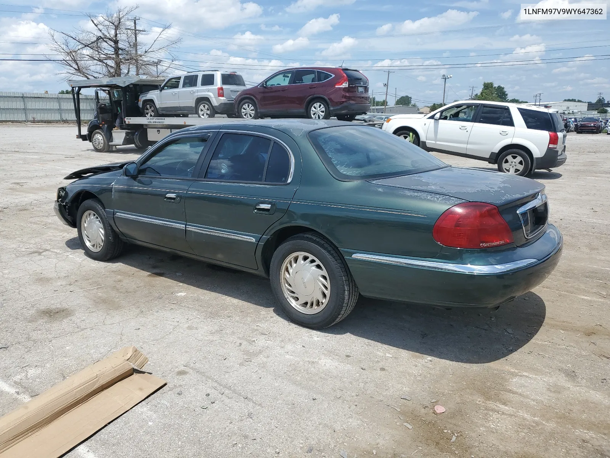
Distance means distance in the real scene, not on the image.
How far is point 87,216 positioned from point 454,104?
10053mm

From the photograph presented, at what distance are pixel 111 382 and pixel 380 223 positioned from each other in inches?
80.2

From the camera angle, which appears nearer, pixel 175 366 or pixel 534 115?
pixel 175 366

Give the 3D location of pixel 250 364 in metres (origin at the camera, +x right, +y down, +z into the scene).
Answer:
(-0.38, 0.93, 3.49)

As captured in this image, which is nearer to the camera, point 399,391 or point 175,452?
point 175,452

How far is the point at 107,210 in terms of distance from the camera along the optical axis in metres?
5.58

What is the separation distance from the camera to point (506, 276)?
3.29 m

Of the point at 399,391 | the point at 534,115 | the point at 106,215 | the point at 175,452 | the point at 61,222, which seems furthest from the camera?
the point at 534,115

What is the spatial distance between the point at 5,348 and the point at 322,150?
2813mm

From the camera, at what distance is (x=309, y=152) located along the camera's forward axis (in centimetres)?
407

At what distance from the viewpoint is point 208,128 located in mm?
4852

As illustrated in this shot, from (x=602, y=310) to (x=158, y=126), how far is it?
15.7 metres

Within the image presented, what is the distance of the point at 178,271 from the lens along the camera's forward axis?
554 centimetres

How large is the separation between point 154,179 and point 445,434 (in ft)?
12.0

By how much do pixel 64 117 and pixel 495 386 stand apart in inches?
2082

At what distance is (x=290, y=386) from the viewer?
3.23m

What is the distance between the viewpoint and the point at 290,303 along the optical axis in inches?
162

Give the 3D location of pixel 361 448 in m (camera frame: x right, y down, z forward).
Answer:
(0.30, 1.14, 2.66)

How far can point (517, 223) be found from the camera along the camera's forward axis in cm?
349

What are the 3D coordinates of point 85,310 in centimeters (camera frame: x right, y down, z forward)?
(-191, 71, 445)

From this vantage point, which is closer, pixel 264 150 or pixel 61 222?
pixel 264 150

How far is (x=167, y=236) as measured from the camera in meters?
4.96

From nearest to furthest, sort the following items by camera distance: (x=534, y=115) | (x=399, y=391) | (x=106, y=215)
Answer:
(x=399, y=391), (x=106, y=215), (x=534, y=115)
